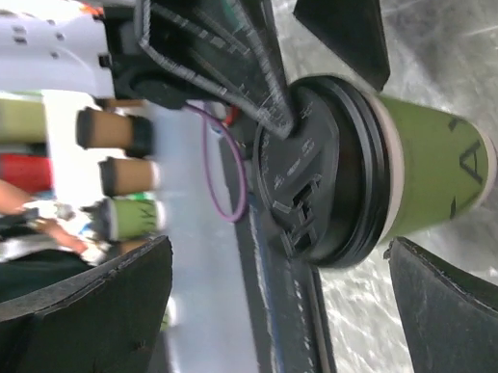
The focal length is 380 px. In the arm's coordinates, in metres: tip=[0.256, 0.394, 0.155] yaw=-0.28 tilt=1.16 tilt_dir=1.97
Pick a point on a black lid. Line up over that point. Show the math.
Black lid: at (323, 179)
Spot straight below the gripper: (312, 240)
Error right in the image ≈ 0.005 m
Error up in the image ≈ 0.025 m
Image right, in the arm's axes = (cos(yaw), sin(yaw)) = (cos(-0.28), sin(-0.28)) = (0.961, -0.276)
Image up, in the arm's axes = (-sin(yaw), cos(yaw)) = (0.276, 0.961)
Move = error right × image right + error up × image up = 0.005 × (0.961, -0.276) + 0.025 × (0.276, 0.961) = (0.012, 0.023) m
New position = tip + move = (0.256, 0.394) + (0.012, 0.023) = (0.268, 0.417) m
Length of the move = √(0.012² + 0.023²) = 0.026 m
Lined up already (within 0.02 m)? 0.026 ≥ 0.02, so no
